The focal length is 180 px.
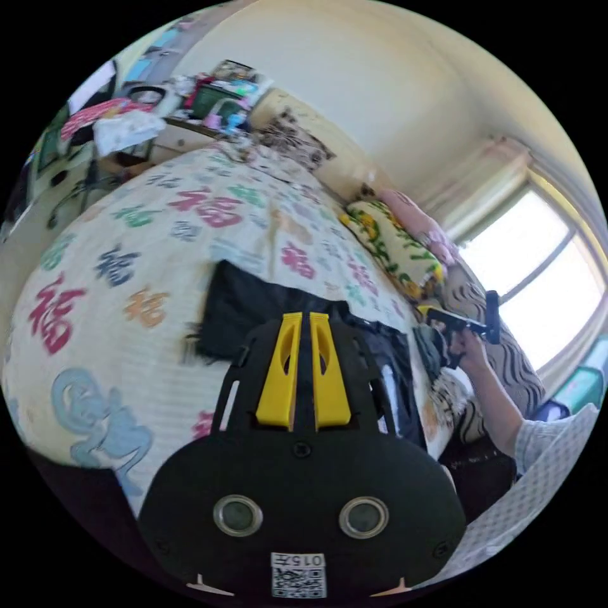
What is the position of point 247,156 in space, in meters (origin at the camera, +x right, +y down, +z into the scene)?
(-0.412, -1.074, 0.920)

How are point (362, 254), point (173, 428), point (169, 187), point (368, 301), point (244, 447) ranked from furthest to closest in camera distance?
point (362, 254), point (368, 301), point (169, 187), point (173, 428), point (244, 447)

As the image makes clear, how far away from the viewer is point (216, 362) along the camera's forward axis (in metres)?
0.278

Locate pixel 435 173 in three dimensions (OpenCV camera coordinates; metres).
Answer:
(1.863, -1.990, 1.700)

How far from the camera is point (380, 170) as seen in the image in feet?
5.802

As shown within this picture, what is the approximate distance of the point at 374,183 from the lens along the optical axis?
1870 mm

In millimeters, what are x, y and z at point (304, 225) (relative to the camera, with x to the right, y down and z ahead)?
(-10, -423, 833)

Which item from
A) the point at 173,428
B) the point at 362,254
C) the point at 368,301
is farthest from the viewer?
the point at 362,254

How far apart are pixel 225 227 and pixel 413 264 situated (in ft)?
4.281

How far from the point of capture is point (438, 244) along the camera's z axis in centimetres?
122.6

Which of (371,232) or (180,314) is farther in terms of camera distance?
(371,232)

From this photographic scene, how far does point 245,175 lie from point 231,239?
66.7 cm

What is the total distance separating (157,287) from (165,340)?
107mm

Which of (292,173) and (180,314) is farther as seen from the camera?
(292,173)

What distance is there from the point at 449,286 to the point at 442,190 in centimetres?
141.8

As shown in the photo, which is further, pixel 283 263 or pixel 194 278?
pixel 283 263

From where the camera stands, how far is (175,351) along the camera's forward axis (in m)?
0.241

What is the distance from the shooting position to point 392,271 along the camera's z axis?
136.5 centimetres

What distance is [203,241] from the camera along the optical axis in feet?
1.268

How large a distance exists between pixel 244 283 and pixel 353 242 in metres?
1.048

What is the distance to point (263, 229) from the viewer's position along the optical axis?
0.580 metres

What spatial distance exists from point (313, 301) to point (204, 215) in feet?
1.388

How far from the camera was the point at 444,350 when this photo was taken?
2.927 feet
